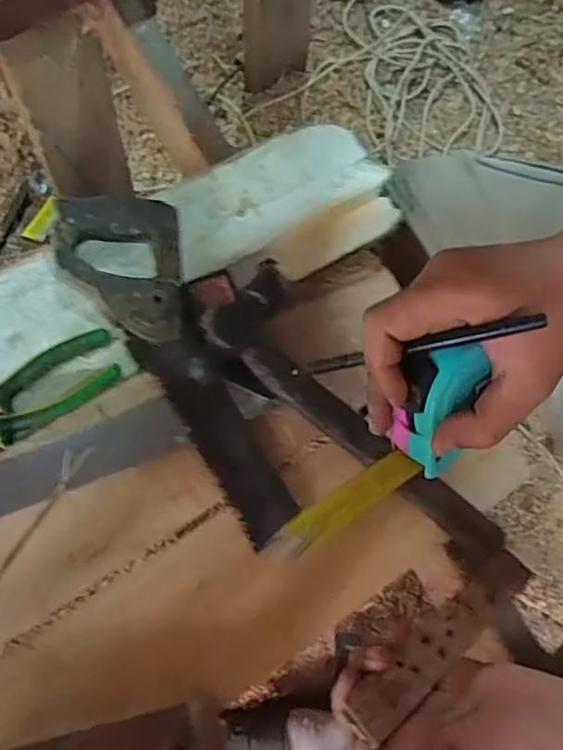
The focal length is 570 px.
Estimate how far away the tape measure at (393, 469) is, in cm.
32.2
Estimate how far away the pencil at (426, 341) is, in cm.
30.1
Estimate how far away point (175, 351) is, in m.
0.436
